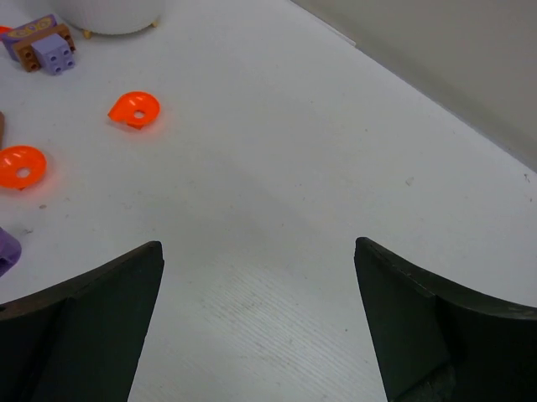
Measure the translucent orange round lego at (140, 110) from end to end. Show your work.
True span ≈ 4.6 cm
Endpoints: (117, 102), (157, 116)
Span in the image = √((157 - 117)² + (116 - 102)²) = 42 px
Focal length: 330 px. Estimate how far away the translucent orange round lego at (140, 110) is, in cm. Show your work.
Distance from the camera = focal length × true span / span in the image = 330 × 4.6 / 42 = 36.1 cm
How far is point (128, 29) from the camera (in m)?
0.415
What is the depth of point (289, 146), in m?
0.424
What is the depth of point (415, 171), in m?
0.459
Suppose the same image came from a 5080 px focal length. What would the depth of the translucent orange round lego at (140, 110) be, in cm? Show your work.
Distance from the camera = focal length × true span / span in the image = 5080 × 4.6 / 42 = 556.4 cm
